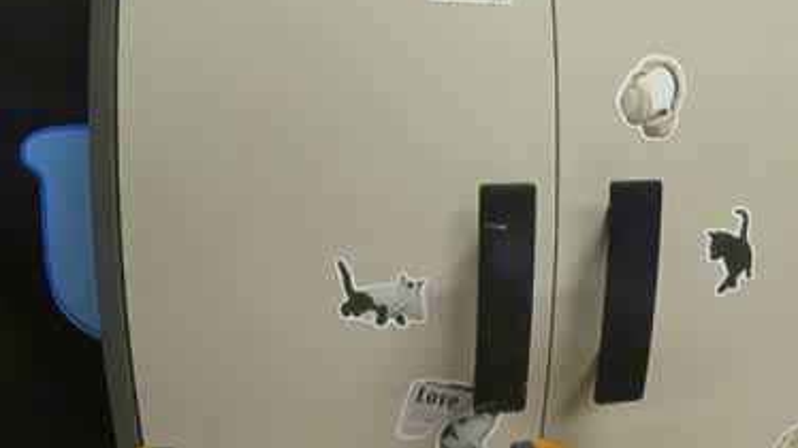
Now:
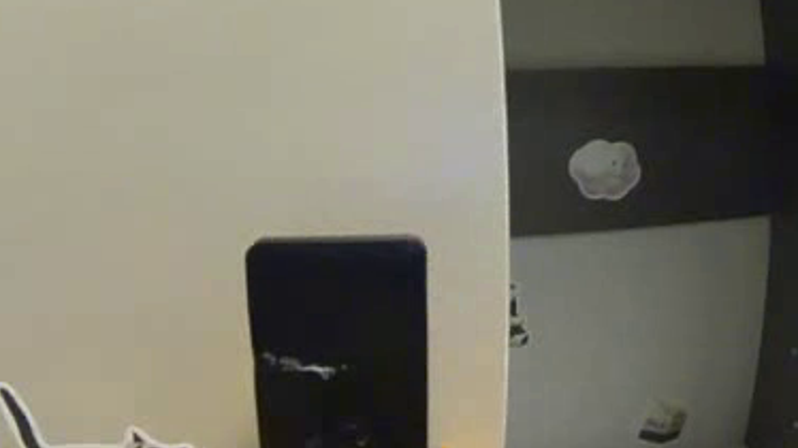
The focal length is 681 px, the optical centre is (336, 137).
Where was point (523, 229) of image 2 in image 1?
hidden
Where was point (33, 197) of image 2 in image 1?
[366, 170]
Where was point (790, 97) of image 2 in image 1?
hidden
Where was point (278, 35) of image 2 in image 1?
[473, 108]
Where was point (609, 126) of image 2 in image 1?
hidden
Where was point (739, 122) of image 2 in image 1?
hidden
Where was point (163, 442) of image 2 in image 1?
[414, 277]
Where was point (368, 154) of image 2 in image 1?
[506, 154]
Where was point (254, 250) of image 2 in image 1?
[482, 187]
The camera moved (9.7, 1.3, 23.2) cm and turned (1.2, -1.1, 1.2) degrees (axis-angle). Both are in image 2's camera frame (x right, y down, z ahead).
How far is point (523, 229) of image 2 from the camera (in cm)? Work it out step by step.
In image 1: hidden, so can't triangulate
Estimated depth ≈ 44.0 cm
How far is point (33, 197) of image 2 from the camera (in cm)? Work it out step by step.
In image 1: (366, 170)
Lens distortion: too large to triangulate
Estimated depth ≈ 15.1 cm
